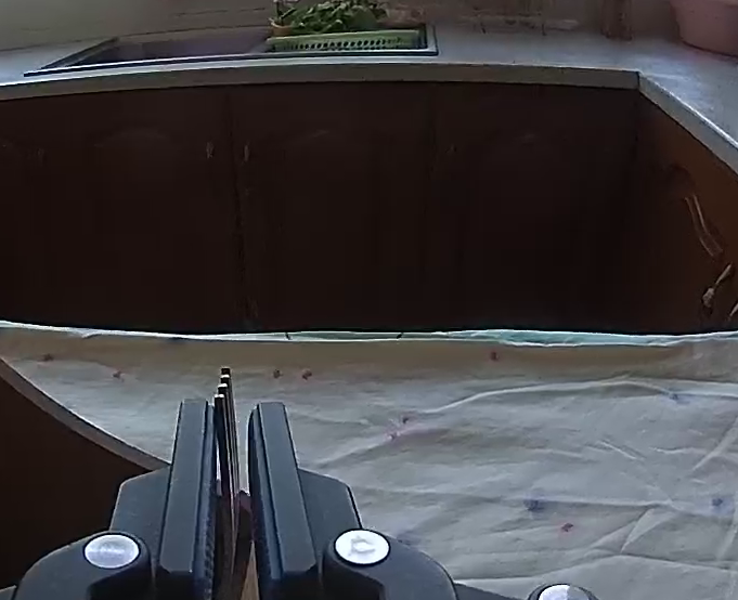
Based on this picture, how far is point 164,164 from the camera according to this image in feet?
3.80

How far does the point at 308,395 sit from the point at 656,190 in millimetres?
789

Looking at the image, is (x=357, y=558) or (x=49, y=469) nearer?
(x=357, y=558)

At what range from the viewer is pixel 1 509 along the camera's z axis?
13.8cm

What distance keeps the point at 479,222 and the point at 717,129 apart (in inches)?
20.16

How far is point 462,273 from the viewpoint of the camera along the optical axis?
1.22m

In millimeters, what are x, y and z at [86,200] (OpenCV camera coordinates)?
(-545, -191, 1204)

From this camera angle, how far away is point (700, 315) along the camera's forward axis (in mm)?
782

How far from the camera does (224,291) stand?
128.5 cm

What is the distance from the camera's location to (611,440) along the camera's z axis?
35.9 cm

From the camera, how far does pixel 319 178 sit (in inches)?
45.45

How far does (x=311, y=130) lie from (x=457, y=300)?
414mm

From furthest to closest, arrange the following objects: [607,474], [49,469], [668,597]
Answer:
[607,474], [668,597], [49,469]

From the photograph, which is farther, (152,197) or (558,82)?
(152,197)

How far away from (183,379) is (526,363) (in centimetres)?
21.3

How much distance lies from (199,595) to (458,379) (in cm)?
33.6

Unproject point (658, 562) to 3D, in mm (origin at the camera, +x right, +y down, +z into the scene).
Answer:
(144, 125, 283)

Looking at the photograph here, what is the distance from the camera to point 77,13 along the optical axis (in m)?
1.53

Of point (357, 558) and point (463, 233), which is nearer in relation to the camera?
point (357, 558)

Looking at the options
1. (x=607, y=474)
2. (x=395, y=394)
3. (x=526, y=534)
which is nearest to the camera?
(x=526, y=534)

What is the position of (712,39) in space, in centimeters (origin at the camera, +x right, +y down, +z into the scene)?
(75.5, -51.3, 120.3)

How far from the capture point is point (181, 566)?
76mm
